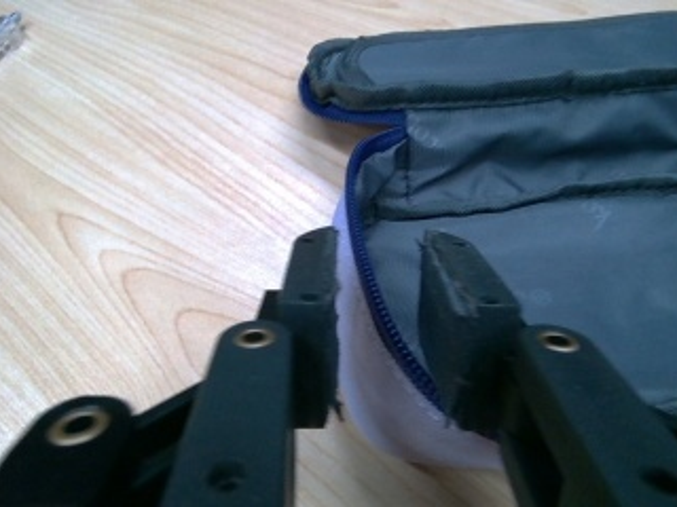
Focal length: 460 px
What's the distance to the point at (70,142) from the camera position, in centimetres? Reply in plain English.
The z-distance from the camera to the point at (70,142) is 21.7 centimetres.
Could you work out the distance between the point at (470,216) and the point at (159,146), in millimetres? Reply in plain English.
The point at (470,216) and the point at (159,146) are 143 millimetres apart.
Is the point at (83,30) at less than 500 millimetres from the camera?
yes
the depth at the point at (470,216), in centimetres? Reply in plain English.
The distance from the camera to the point at (470,216) is 17.3 centimetres.
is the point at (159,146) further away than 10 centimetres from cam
yes
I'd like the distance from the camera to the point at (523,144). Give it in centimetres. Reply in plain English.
The point at (523,144) lies at roughly 17.3 centimetres from the camera.
